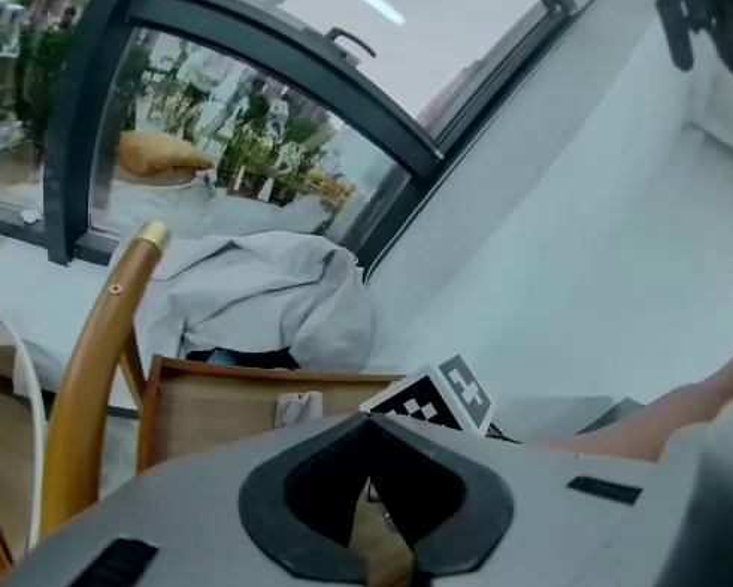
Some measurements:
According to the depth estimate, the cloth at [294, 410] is 23.1 cm from the camera.
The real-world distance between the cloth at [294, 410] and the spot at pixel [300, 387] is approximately 4.9 cm.
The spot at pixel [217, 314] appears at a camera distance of 44.5 cm.
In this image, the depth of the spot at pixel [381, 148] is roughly 58.1 cm.
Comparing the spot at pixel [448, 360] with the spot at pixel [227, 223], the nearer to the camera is the spot at pixel [448, 360].
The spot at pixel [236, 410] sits 20.8 cm from the camera.
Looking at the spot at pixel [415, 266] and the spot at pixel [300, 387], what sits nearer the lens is the spot at pixel [300, 387].
